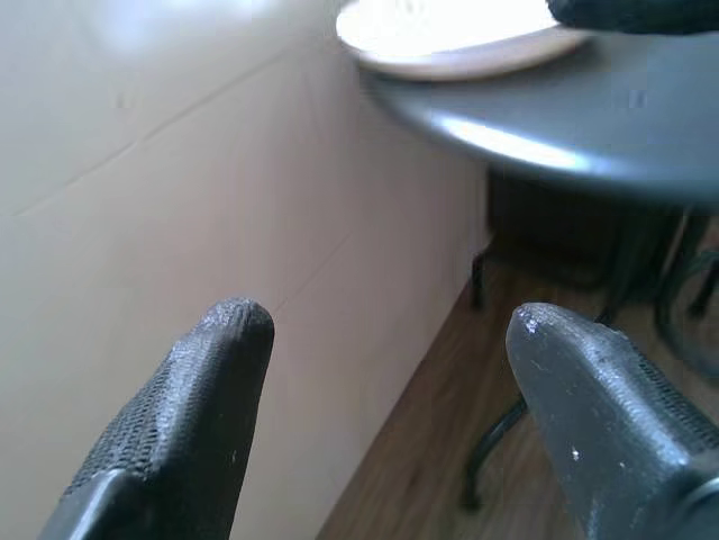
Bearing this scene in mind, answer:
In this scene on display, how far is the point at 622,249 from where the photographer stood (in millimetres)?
748

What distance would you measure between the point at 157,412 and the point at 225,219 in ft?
1.176

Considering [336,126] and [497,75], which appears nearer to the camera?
[497,75]

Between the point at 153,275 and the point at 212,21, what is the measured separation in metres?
0.200

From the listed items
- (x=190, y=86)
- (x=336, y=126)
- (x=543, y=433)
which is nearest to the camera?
(x=543, y=433)

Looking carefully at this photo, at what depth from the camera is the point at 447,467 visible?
78.9 cm

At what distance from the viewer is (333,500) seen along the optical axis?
0.762 m

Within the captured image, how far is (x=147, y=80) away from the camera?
316 millimetres

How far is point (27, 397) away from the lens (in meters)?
0.298

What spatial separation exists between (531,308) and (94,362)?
13.16 inches

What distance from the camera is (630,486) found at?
0.202 feet

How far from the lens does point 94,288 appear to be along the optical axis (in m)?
0.319

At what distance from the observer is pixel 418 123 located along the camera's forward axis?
0.338 metres

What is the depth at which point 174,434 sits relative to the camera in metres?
0.060

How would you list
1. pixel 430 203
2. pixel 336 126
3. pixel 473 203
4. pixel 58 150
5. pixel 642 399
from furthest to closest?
pixel 473 203
pixel 430 203
pixel 336 126
pixel 58 150
pixel 642 399

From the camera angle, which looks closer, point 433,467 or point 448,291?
point 433,467

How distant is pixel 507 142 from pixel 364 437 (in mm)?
644

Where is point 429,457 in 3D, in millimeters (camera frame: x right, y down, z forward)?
(117, 330, 802)

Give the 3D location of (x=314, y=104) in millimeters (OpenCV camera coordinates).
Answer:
(-50, -169, 467)

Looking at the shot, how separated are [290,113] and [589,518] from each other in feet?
1.408

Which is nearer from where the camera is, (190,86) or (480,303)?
(190,86)

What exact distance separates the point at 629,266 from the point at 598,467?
2.593 ft

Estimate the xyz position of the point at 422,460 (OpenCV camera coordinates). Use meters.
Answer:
(0.105, 0.336, 0.800)
